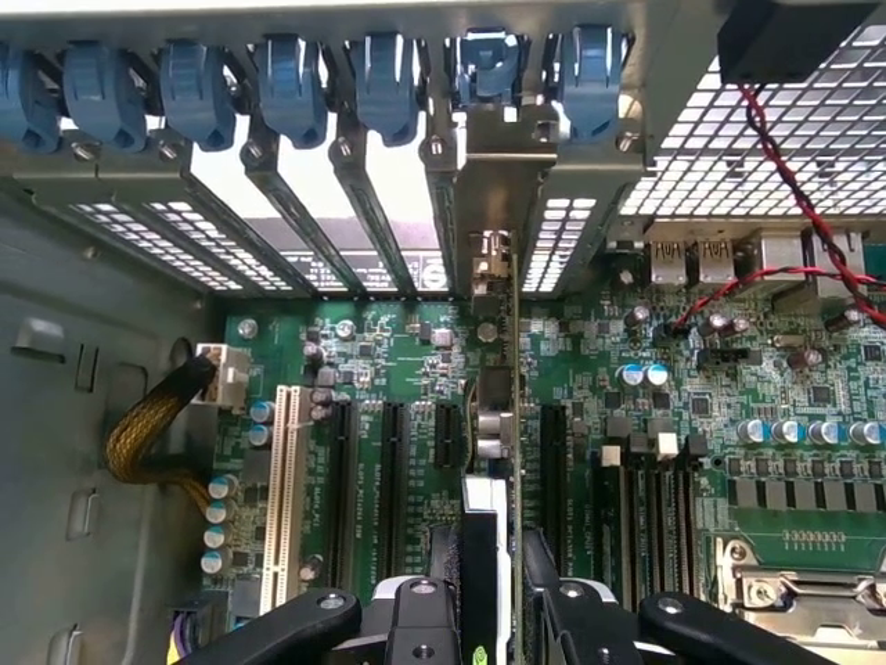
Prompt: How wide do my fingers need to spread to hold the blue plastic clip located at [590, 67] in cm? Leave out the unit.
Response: 1

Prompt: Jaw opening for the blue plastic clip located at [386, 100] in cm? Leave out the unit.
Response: 1

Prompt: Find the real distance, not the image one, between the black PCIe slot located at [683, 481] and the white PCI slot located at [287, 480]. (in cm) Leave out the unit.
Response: 15

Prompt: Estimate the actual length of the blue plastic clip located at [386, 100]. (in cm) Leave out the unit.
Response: 2

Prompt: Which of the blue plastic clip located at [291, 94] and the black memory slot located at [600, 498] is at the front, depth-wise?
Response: blue plastic clip

